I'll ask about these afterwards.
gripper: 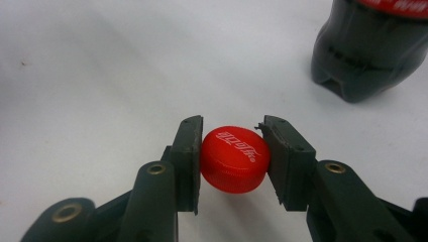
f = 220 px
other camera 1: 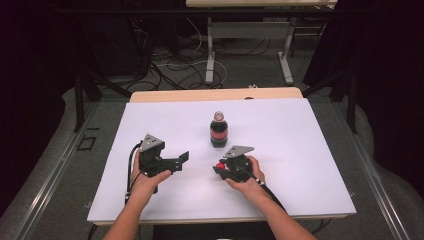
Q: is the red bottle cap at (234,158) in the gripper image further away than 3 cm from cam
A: yes
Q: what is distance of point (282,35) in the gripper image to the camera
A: It's 20.2 cm away.
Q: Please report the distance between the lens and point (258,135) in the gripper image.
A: About 8.8 cm.
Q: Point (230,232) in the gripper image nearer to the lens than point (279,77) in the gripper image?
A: yes
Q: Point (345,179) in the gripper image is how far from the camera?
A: It's roughly 6.3 cm from the lens.
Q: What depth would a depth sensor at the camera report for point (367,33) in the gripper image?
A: About 11.5 cm.
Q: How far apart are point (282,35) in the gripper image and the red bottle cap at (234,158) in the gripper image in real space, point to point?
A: My estimate is 16.3 cm.
